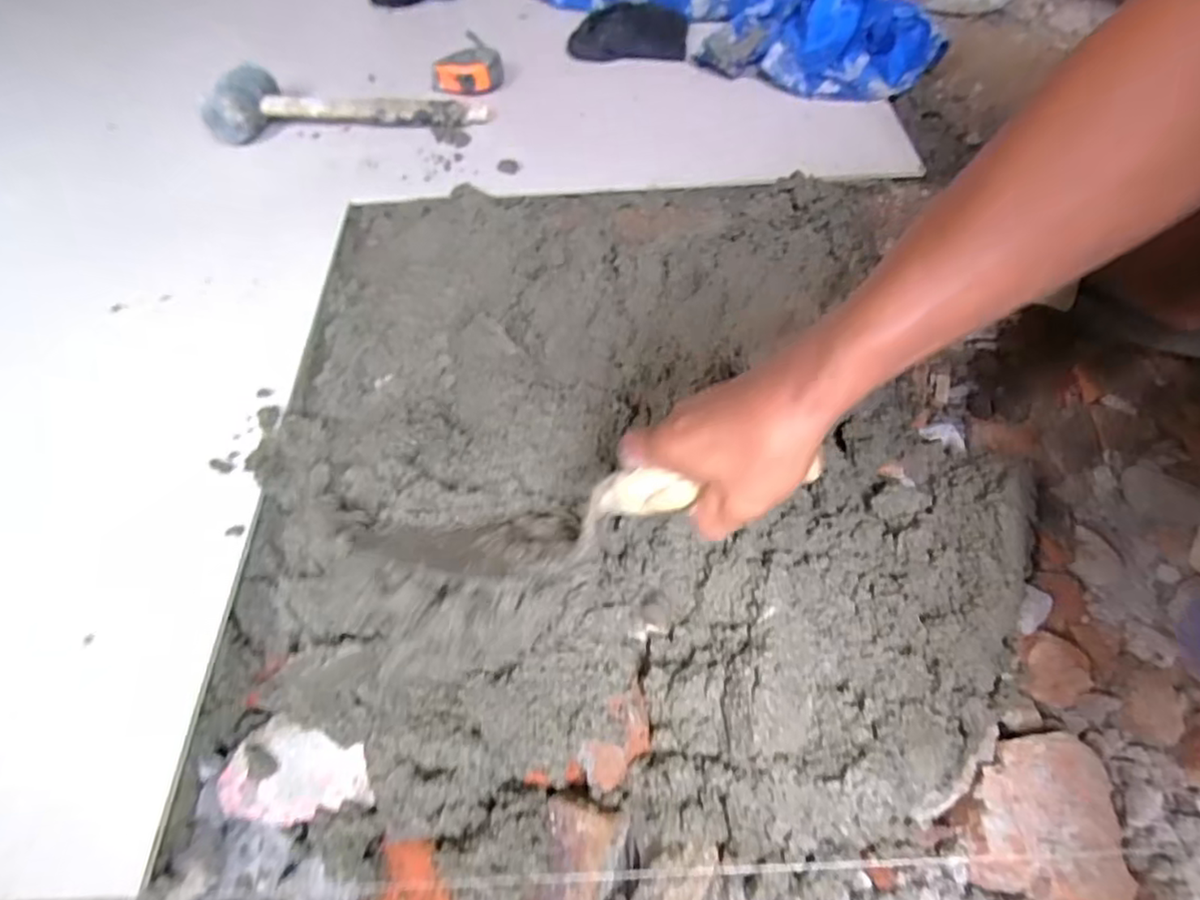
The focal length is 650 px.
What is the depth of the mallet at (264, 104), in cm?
73.1
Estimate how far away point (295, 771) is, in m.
0.384
